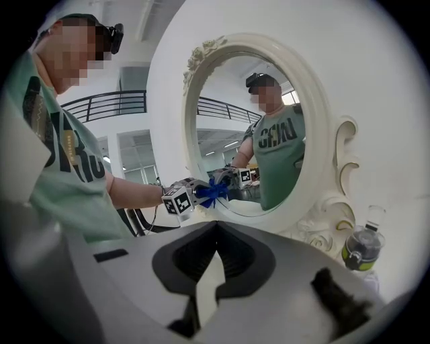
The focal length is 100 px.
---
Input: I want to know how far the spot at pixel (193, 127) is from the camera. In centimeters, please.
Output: 48.6 cm
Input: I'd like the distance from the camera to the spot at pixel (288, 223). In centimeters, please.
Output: 18.7 cm
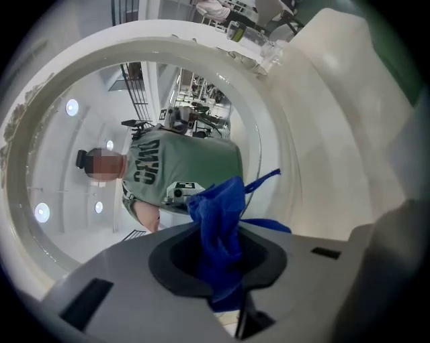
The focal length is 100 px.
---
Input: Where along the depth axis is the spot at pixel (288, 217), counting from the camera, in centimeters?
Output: 13.2 cm
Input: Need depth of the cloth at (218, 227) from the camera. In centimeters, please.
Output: 8.1 cm
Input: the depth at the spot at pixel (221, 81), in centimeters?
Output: 18.6 cm
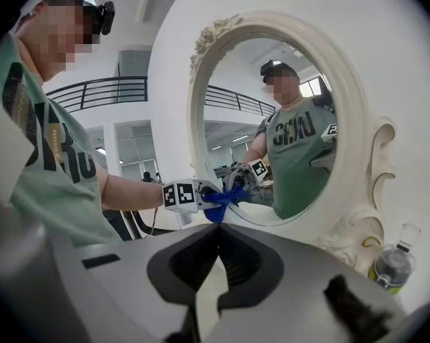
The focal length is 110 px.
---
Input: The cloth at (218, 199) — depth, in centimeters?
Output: 36.3 cm
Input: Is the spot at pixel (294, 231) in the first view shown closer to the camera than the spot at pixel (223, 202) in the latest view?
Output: yes
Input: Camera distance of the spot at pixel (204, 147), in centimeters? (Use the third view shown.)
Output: 49.4 cm
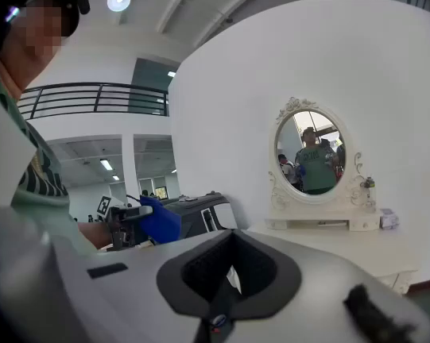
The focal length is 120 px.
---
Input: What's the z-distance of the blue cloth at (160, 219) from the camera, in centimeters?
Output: 28.7 cm
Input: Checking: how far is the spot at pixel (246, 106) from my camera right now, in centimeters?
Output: 96.2 cm
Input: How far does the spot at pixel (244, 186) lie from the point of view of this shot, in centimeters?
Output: 108.3 cm
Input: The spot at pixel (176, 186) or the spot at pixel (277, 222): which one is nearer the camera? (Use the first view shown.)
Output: the spot at pixel (277, 222)
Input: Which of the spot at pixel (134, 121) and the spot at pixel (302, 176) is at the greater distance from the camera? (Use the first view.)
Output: the spot at pixel (134, 121)
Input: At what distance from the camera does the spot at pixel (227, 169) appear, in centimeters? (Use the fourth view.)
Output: 125.5 cm
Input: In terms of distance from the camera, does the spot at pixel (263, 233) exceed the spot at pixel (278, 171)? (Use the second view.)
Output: no
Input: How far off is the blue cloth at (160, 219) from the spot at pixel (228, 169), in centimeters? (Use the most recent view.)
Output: 100.6 cm
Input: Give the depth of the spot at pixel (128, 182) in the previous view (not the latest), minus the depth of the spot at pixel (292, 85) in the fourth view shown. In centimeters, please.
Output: -29.7 cm
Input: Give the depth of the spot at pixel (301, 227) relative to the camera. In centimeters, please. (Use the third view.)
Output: 17.6 cm
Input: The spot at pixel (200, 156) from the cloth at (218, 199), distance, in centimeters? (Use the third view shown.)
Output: 21.0 cm
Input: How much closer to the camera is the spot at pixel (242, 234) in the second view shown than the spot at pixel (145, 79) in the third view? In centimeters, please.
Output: 209.6 cm
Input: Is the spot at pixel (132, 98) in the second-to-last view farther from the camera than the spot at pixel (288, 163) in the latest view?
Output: yes
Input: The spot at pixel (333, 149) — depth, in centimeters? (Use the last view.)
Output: 50.8 cm
